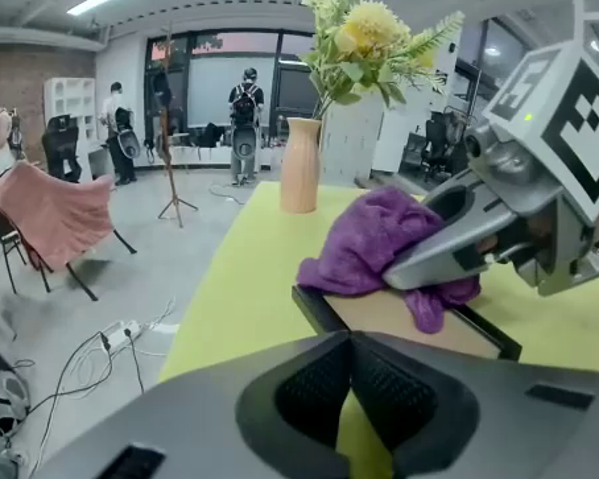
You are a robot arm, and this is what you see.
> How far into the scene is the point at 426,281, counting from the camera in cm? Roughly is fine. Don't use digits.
twelve centimetres
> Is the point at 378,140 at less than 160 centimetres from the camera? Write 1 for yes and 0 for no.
0
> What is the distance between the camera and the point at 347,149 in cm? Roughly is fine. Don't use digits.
three hundred ten centimetres
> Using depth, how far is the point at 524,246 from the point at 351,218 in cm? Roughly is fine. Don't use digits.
thirteen centimetres
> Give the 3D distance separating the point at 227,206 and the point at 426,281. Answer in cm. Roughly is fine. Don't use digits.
two hundred thirty centimetres
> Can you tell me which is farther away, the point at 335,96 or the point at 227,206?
the point at 227,206
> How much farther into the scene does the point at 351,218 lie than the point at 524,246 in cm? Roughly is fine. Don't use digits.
eight centimetres
